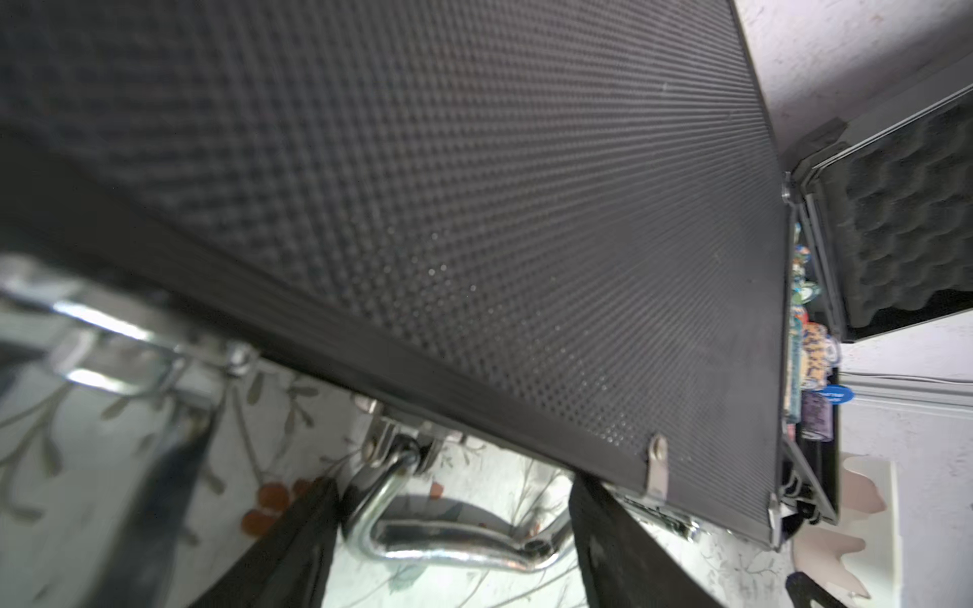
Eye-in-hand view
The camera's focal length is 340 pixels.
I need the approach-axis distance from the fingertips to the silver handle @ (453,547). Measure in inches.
Around 0.2 inches

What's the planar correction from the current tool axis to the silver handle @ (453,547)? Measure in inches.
Left: 0.1 inches, down: 1.3 inches

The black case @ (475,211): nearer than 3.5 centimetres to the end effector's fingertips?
No

